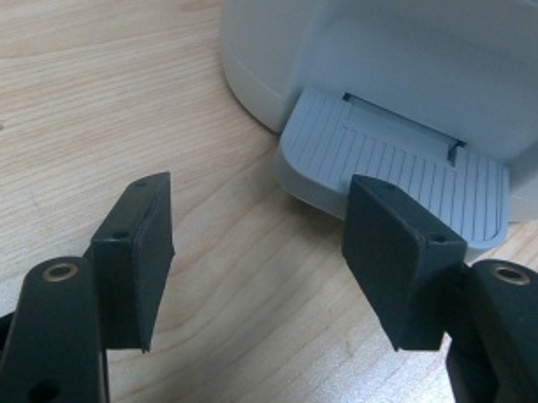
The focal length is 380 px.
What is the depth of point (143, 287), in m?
0.073
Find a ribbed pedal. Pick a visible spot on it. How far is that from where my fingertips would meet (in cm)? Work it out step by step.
Where the fingertips would meet: at (259, 198), depth ≈ 11.2 cm
Ribbed pedal: at (396, 169), depth ≈ 11.2 cm
Forward = object depth − fingertip depth = 11.2 − 11.2 = 0.0 cm
Right of the fingertips ≈ 4.1 cm
Down from the fingertips ≈ -0.9 cm
Distance = √(forward² + right² + down²) = √(0.0² + 4.1² + (-0.9)²) = 4.2 cm
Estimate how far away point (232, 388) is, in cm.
10.4
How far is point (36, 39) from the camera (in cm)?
16.4
